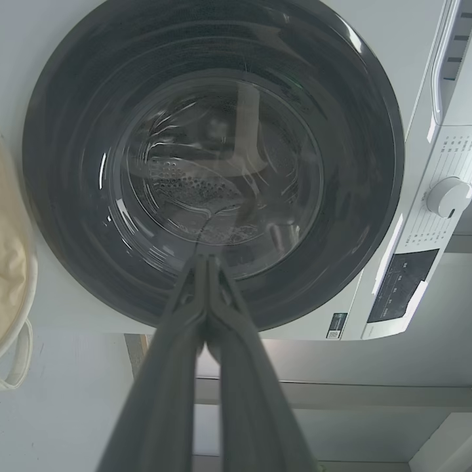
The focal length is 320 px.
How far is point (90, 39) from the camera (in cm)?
33.1
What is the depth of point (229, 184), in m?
0.496
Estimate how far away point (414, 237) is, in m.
0.484
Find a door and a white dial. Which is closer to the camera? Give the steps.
Door: at (215, 164), depth ~ 48.5 cm
White dial: at (447, 196), depth ~ 43.2 cm
Compare the depths: 43.2 < 48.5
Closer to the camera: white dial
